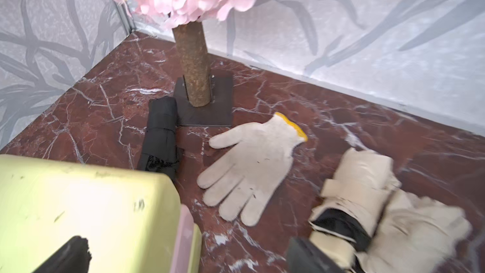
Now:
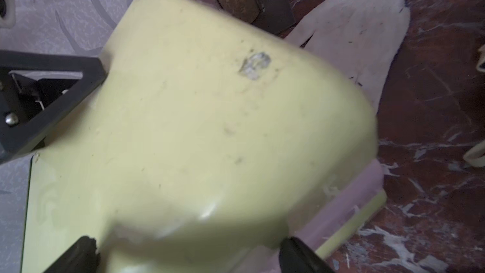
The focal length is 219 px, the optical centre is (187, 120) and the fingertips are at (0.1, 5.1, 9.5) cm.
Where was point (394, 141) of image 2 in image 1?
[261, 246]
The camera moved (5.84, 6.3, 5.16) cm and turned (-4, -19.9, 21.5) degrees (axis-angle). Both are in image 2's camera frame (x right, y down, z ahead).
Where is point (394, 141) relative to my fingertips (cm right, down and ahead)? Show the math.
Same point in image 1: (261, 246)
Lens distortion: small, but non-square pixels can throw off triangulation
Depth ~ 22.5 cm
Right of the camera ~ 21.4 cm
Down from the camera ~ 2.0 cm
Offset = (right, down, depth) - fingertips = (21.4, 2.0, 22.5) - (0.1, 5.1, 9.5) = (21.3, -3.1, 13.0) cm
Between the fingers? no
